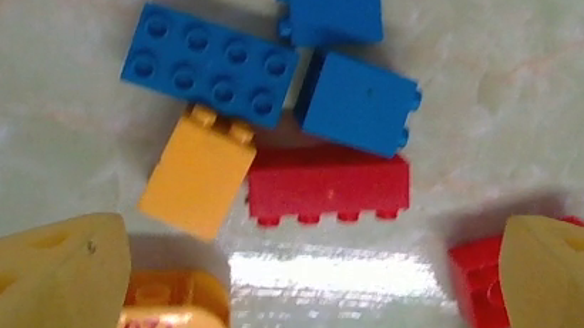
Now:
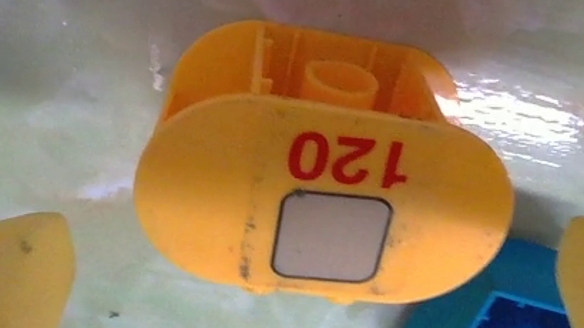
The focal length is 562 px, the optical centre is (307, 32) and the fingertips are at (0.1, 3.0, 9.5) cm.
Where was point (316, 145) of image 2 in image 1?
[134, 326]
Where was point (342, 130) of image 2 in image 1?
[144, 317]
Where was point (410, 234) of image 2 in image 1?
out of view
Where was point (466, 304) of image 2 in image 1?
out of view
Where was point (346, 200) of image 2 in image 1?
out of view
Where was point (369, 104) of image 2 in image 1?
[166, 301]
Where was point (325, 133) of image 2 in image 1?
[137, 320]
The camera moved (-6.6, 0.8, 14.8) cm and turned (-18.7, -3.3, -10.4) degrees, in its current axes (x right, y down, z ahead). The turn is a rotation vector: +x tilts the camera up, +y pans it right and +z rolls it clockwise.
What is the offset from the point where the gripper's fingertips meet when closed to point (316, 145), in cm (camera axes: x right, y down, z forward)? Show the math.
In image 1: (134, 326)
Lens distortion: small
Without the rotation = (134, 326) rotated by (18.7, 3.3, 10.4) degrees = (155, 90)
Shift in x = 155 - 316 = -161 px
Pixels from centre = 155 - 307 = -152 px
Depth = (focal length * move right - pixels from centre * move ahead) / shift = (562 * (-6.6) - (-152) * 14.8) / (-161) = (-3709.2 - (-2249.6)) / (-161) = -1459.6 / (-161) = 9.1 cm
Right of the camera = (x - centre x) * depth / focal length = (316 - 307) * 9.1 / 562 = 0.1 cm
Down from the camera = (y - centre y) * depth / focal length = (145 - 32) * 9.1 / 562 = 1.8 cm
Offset = (right, down, depth) - fingertips = (0.1, 1.8, 9.1) - (0.1, 3.0, 9.5) = (0.0, -1.2, -0.4) cm
Would the fingertips close on that exact spot? maybe
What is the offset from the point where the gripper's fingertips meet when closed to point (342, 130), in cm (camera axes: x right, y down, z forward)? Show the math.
In image 1: (144, 317)
Lens distortion: small
Without the rotation = (144, 317) rotated by (18.7, 3.3, 10.4) degrees = (164, 85)
Shift in x = 164 - 342 = -178 px
Pixels from centre = 164 - 307 = -143 px
Depth = (focal length * move right - pixels from centre * move ahead) / shift = (562 * (-6.6) - (-143) * 14.8) / (-178) = (-3709.2 - (-2116.4)) / (-178) = -1592.8 / (-178) = 8.9 cm
Right of the camera = (x - centre x) * depth / focal length = (342 - 307) * 8.9 / 562 = 0.6 cm
Down from the camera = (y - centre y) * depth / focal length = (130 - 32) * 8.9 / 562 = 1.6 cm
Offset = (right, down, depth) - fingertips = (0.6, 1.6, 8.9) - (0.1, 3.0, 9.5) = (0.5, -1.4, -0.6) cm
Would the fingertips close on that exact spot? maybe
